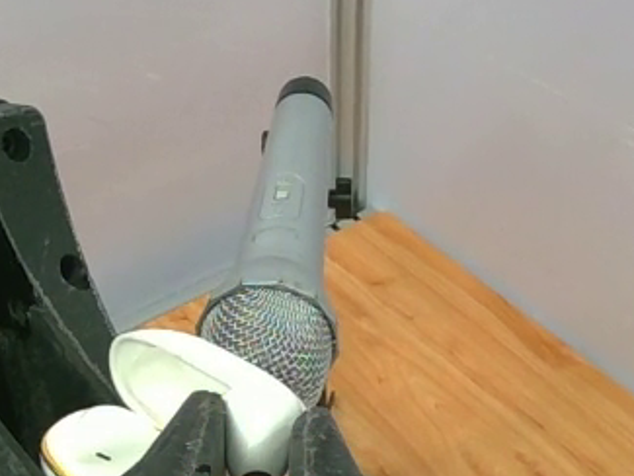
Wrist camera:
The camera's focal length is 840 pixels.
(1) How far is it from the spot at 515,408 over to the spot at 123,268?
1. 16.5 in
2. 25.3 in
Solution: 1
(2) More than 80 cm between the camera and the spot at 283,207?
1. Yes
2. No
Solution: 2
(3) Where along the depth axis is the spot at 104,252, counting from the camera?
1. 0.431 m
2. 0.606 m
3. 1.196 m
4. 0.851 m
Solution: 4
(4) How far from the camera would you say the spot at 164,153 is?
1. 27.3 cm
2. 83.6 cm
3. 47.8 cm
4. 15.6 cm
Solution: 2
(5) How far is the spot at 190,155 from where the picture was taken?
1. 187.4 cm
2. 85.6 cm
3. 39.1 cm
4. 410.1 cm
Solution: 2
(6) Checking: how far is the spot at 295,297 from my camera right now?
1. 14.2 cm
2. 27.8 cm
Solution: 2
